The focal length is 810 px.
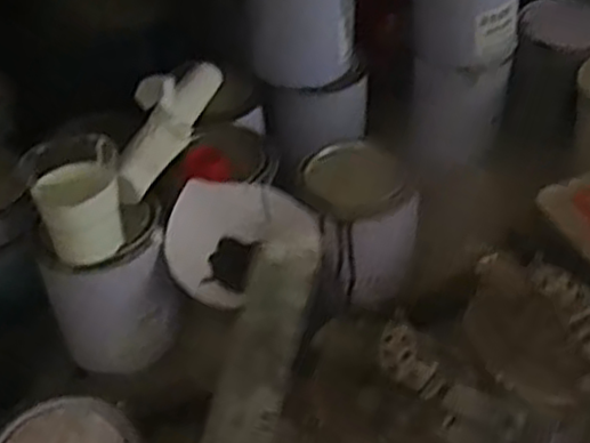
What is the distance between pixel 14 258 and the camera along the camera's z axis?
2.336 ft

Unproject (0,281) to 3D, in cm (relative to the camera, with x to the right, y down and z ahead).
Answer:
(-25.4, 5.1, 70.8)

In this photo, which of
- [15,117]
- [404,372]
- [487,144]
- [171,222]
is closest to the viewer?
[404,372]

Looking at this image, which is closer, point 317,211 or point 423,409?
point 423,409

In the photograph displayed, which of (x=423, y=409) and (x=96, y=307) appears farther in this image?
(x=96, y=307)

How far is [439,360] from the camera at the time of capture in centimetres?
56.4

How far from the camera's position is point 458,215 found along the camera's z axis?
874 mm

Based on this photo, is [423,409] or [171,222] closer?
[423,409]

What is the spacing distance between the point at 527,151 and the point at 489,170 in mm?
46

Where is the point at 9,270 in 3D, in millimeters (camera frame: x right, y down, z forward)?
(-247, 42, 711)

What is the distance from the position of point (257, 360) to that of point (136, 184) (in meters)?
0.297

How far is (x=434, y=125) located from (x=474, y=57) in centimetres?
10.2

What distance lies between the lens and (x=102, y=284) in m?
0.649

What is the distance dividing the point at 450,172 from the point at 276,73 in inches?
9.01

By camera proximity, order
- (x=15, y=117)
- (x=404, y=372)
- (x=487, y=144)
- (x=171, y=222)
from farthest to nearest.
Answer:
(x=487, y=144) → (x=15, y=117) → (x=171, y=222) → (x=404, y=372)

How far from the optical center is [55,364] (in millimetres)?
721

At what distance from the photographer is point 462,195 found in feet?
2.855

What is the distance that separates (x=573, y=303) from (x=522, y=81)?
341 mm

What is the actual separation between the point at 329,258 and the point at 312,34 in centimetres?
21.1

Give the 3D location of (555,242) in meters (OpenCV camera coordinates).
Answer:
(0.218, 0.018, 0.667)

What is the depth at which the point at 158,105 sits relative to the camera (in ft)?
2.349

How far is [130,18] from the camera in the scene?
811 millimetres

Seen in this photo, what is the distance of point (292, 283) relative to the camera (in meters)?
0.389
